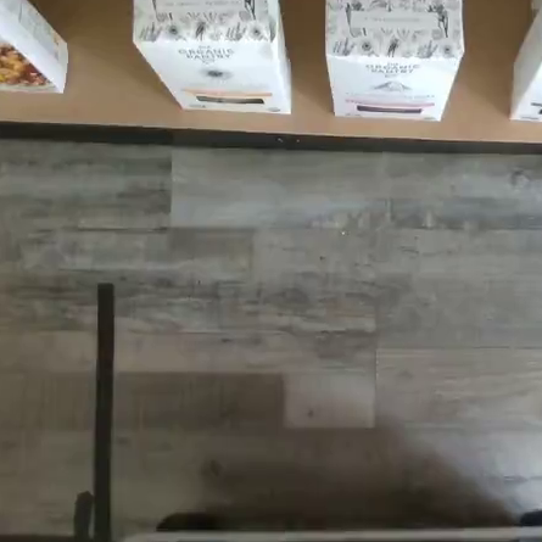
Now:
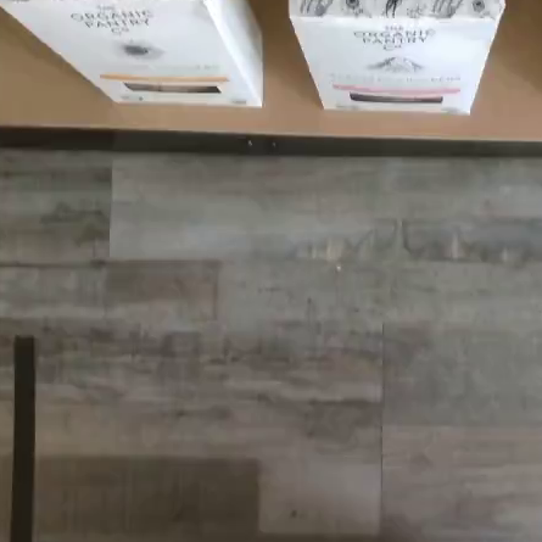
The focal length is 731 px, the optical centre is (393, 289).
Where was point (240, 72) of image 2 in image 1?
[281, 89]
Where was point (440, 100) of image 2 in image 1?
[419, 111]
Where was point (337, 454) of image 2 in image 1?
[343, 370]
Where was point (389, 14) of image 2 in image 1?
[390, 54]
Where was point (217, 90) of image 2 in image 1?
[262, 102]
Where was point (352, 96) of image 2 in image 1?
[358, 107]
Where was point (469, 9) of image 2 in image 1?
[441, 52]
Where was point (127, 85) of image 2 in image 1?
[197, 97]
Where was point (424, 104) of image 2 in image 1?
[408, 113]
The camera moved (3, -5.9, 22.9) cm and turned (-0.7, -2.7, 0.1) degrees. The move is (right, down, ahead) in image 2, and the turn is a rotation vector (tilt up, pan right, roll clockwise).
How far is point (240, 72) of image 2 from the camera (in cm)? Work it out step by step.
In image 1: (281, 89)
Lens distortion: small
Without the rotation = (281, 89) rotated by (0.7, 2.7, -0.1) degrees = (315, 81)
Disparity in x = 315 − 240 = 75 px
Pixels from centre = 315 − 393 = -78 px
Depth = (focal length × move right − pixels from centre × move ahead) ÷ disparity = (731 × 3 − (-78) × 22.9) ÷ 75 = (2193 − (-1786.2)) ÷ 75 = 3979.2 ÷ 75 = 53.1 cm
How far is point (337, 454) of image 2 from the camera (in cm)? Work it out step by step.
In image 1: (343, 370)
Lens distortion: small
Without the rotation = (343, 370) rotated by (0.7, 2.7, -0.1) degrees = (378, 361)
Disparity in y = 361 − 454 = -93 px
Pixels from centre = 361 − 289 = 72 px
Depth = (focal length × move down − pixels from centre × move ahead) ÷ disparity = (731 × (-5.9) − 72 × 22.9) ÷ (-93) = (-4312.9 − 1648.8) ÷ (-93) = -5961.7 ÷ (-93) = 64.1 cm
